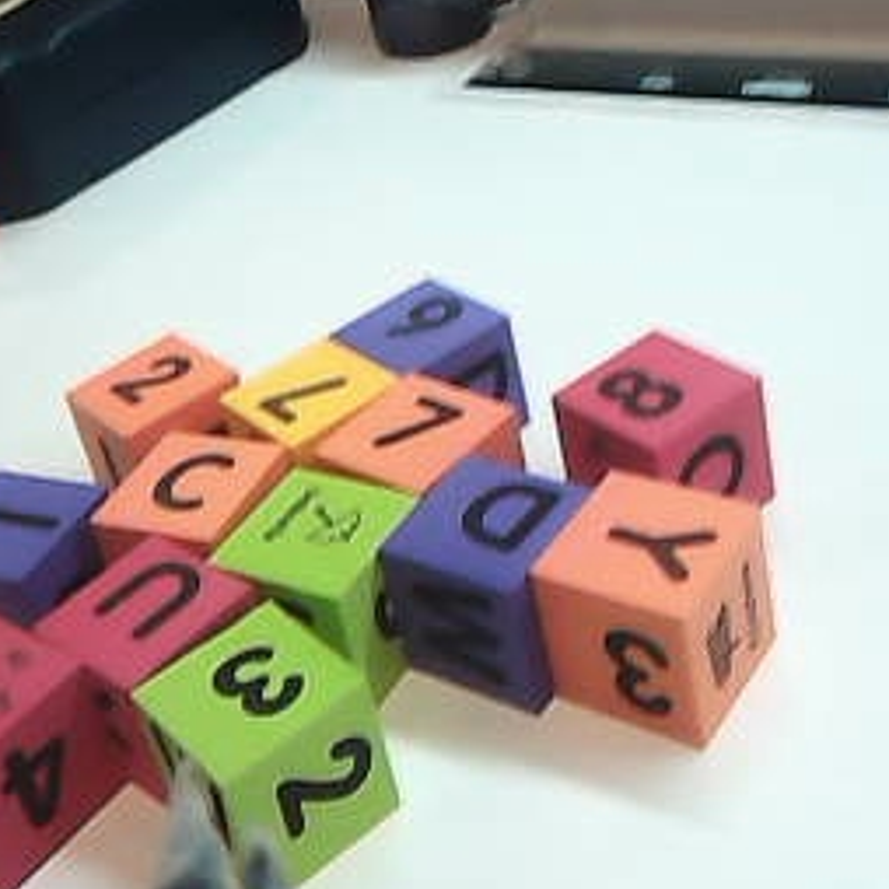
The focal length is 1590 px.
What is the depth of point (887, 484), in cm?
54.1
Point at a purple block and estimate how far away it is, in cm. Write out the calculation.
Position in the image: (453, 561)
Edge pixels: (456, 679), (497, 463)
Size in pixels = √((497 - 456)² + (679 - 463)²) = 220 px
Physical size ≈ 6.8 cm
Depth = focal length × physical size / size in pixels = 1590 × 6.8 / 220 = 49.1 cm
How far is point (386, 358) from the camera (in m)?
0.583
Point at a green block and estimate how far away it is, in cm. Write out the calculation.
Position in the image: (267, 708)
Edge pixels: (207, 640), (354, 836)
Size in pixels = √((354 - 207)² + (836 - 640)²) = 245 px
Physical size ≈ 6.9 cm
Depth = focal length × physical size / size in pixels = 1590 × 6.9 / 245 = 44.8 cm
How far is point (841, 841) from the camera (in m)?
0.423
